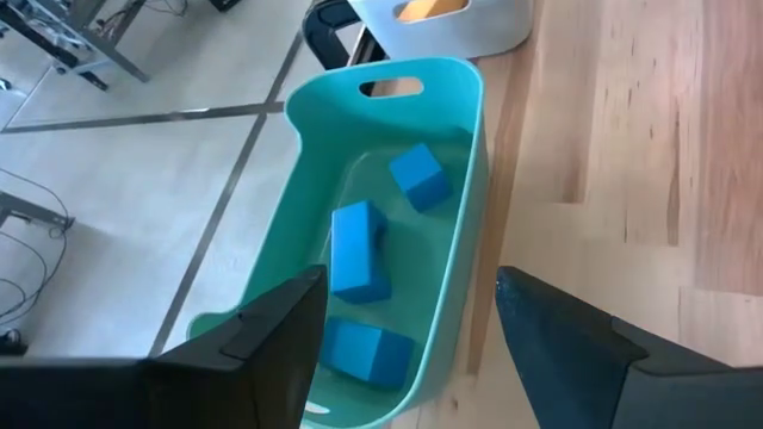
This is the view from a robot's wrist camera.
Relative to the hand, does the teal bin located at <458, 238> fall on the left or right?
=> right
